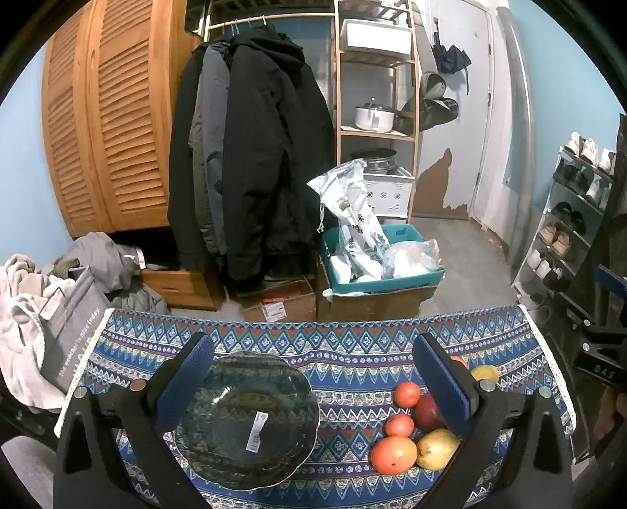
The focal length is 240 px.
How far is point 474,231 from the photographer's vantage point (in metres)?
1.591

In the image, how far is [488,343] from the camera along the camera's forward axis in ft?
1.384

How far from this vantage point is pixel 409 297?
0.681 m

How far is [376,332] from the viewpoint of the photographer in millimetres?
457

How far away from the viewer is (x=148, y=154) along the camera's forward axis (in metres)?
0.563

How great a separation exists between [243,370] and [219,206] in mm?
420

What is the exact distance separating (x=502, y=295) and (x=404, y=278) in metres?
0.927

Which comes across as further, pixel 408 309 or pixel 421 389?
pixel 408 309

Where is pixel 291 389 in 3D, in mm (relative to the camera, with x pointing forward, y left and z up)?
(346, 33, -200)

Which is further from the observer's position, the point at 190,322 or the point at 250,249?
the point at 250,249

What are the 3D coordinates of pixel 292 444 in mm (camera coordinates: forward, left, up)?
(291, 30, -277)

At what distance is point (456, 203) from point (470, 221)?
0.219m

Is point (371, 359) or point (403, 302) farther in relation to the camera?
point (403, 302)

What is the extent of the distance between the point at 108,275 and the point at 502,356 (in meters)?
1.173

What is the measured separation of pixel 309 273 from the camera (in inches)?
36.73

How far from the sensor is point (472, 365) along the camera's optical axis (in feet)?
1.286

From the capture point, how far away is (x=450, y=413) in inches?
2.53

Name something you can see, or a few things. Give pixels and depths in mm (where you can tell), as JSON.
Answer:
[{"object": "shoe rack", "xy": [564, 227]}, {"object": "wooden shelf", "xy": [376, 98], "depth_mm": 859}, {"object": "grey bag", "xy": [71, 325]}, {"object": "dark green glass plate", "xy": [251, 423]}, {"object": "patterned tablecloth", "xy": [345, 349], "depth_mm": 435}, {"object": "yellow mango", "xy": [437, 448], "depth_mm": 226}]
